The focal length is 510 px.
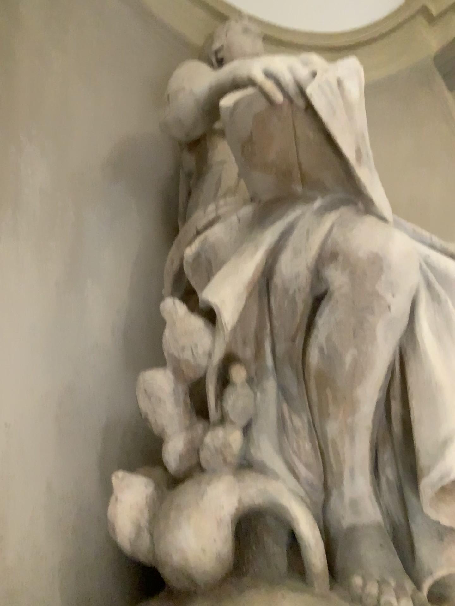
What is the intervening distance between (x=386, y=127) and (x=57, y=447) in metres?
3.31

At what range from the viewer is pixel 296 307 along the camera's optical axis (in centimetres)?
145

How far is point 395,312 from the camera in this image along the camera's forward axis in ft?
4.50

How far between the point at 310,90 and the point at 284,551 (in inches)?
50.0

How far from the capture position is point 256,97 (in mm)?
1484

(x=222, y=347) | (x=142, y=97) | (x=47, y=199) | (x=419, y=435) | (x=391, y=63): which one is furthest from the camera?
(x=391, y=63)

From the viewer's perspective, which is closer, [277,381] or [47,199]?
[277,381]

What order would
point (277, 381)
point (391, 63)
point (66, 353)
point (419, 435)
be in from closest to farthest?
point (419, 435) → point (277, 381) → point (66, 353) → point (391, 63)

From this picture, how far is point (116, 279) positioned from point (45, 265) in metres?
0.41

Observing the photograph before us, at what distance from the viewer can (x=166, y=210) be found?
8.91 feet

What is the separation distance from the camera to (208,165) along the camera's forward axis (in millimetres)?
2244

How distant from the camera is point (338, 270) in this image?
1.39 metres

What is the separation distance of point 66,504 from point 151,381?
52cm

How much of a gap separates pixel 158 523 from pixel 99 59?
7.66 ft

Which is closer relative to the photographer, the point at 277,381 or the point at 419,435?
the point at 419,435

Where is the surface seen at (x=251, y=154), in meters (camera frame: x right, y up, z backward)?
(0.07, 0.47, -1.63)

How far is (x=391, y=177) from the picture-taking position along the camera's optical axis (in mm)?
3619

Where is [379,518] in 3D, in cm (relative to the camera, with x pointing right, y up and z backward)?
(45, -65, -152)

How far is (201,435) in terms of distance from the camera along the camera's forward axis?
1.48 meters

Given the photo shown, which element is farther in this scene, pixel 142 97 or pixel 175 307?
pixel 142 97

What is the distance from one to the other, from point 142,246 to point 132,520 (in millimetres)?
1361

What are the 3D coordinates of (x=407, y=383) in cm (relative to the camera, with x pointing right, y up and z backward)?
(50, -23, -142)

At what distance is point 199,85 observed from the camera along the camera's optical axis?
2.06m
